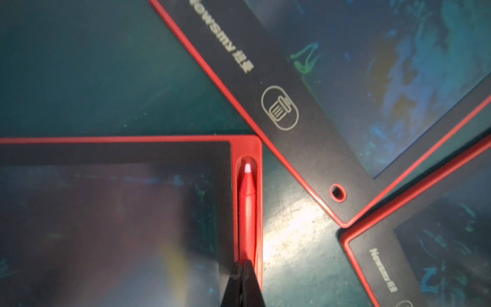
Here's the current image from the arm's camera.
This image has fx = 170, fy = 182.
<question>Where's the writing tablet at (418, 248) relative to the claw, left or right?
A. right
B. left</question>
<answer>A. right</answer>
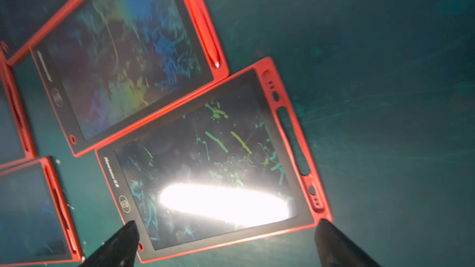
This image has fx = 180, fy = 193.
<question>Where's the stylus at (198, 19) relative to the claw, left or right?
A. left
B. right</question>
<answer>A. left</answer>
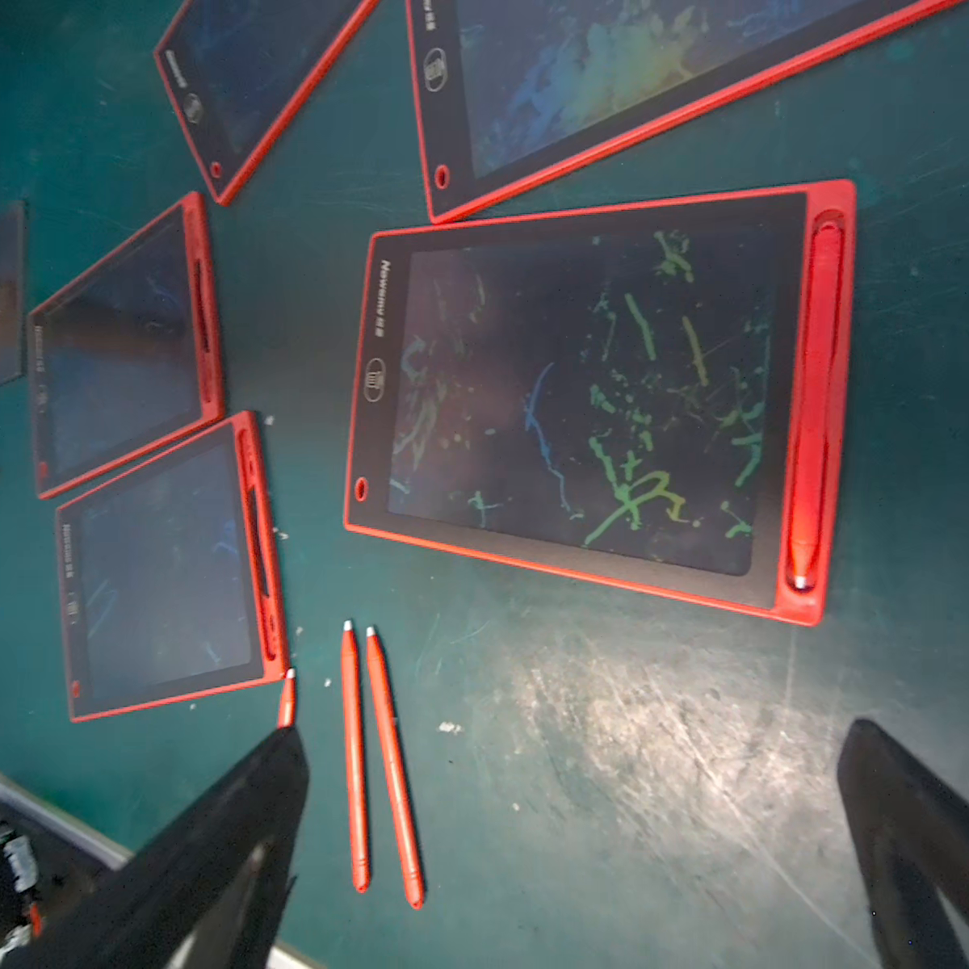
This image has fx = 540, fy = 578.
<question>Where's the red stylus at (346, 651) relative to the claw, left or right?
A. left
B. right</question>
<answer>A. left</answer>
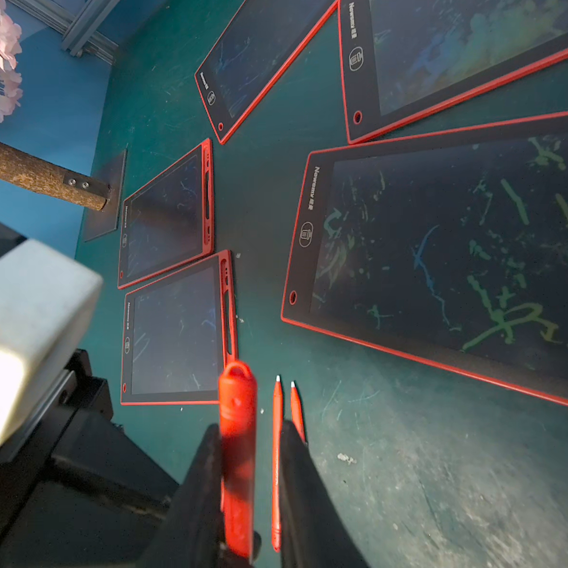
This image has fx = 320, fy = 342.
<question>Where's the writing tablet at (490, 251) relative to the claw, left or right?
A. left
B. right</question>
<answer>B. right</answer>
